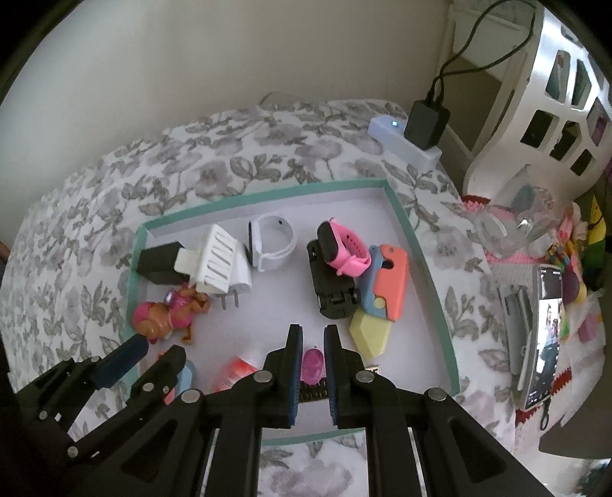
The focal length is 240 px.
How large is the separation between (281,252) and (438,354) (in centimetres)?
17.2

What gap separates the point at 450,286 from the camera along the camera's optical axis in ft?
0.72

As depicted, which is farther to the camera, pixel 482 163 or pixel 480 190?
pixel 480 190

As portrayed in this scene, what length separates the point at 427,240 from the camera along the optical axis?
0.24 m

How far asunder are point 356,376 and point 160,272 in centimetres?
19.9

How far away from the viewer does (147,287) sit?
0.22 metres

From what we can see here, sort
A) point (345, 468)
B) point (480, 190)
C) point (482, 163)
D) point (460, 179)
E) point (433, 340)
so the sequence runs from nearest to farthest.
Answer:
1. point (345, 468)
2. point (433, 340)
3. point (482, 163)
4. point (480, 190)
5. point (460, 179)

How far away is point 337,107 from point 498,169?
298 mm

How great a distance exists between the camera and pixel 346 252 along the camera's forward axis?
7.10 inches

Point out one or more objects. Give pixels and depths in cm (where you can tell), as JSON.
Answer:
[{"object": "pink watch", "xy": [344, 249]}, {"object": "power strip", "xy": [402, 142], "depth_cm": 28.2}, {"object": "phone", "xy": [543, 337]}, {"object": "white watch", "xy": [274, 241], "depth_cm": 23.9}]

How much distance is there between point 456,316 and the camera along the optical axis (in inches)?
8.07

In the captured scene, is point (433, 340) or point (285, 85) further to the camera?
point (285, 85)

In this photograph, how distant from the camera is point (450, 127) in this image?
344 millimetres

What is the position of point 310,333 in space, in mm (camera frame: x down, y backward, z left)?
(56, -201, 0)

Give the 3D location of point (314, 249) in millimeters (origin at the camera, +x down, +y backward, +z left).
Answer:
(-18, -208, -4)

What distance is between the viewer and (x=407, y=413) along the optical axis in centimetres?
6.2

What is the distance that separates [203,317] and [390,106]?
0.49m

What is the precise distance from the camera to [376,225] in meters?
0.25
